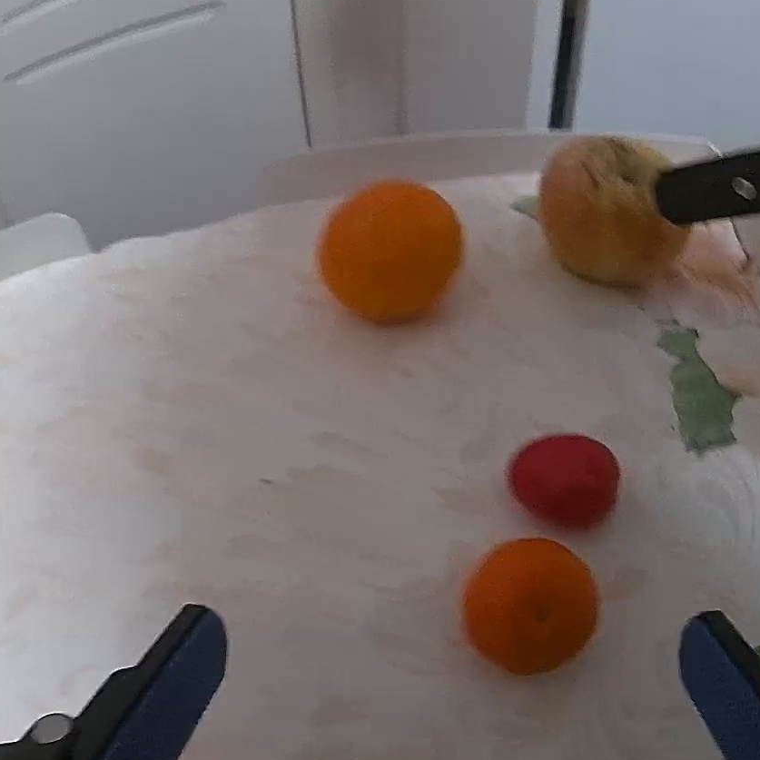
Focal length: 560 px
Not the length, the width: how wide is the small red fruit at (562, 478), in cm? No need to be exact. I'd estimate 3 cm.
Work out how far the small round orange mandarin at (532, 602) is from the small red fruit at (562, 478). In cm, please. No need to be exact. That's roughly 4 cm.
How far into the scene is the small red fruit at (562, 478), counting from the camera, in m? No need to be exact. Close to 0.16 m.
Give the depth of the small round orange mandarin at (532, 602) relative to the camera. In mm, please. Its depth is about 133 mm.
